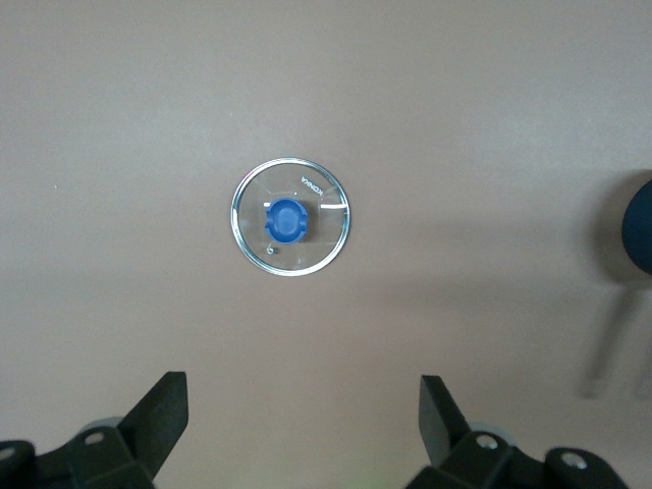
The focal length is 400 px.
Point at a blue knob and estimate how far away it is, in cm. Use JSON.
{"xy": [286, 226], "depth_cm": 52.8}
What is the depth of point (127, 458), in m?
0.09
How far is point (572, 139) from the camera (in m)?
0.55
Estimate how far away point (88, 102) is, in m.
0.56
